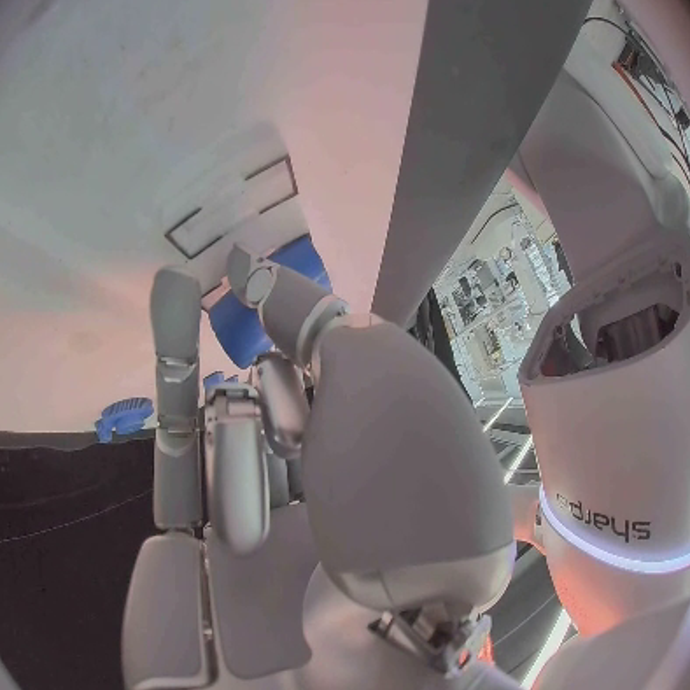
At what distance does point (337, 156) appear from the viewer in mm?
101

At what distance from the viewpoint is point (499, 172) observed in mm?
168

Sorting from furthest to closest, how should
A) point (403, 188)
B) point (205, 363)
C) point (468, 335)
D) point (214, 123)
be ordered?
point (468, 335), point (205, 363), point (403, 188), point (214, 123)

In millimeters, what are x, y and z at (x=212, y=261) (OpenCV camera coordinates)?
(-61, -32, 97)

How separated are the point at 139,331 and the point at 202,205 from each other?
0.325 ft

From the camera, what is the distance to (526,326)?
2.638m

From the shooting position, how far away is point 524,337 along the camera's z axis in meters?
2.677

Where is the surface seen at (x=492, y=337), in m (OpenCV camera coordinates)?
(2.093, -0.107, 2.986)

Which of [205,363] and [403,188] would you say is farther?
[205,363]

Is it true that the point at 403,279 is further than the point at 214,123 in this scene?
Yes

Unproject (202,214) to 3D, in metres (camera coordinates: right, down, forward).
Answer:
(-0.055, -0.042, 0.077)

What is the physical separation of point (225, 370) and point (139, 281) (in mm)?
159

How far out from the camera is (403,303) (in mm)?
399

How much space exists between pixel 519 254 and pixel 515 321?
83.7cm

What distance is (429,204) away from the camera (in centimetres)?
17.2

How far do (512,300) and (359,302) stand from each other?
326.2 cm

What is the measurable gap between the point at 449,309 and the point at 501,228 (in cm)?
147.2

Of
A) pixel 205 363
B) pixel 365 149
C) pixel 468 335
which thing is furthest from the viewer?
pixel 468 335

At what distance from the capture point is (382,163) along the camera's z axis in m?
0.117

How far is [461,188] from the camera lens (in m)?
0.170

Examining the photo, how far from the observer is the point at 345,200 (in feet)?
0.425

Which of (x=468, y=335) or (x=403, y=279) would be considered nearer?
(x=403, y=279)

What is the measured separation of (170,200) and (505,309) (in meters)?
3.510
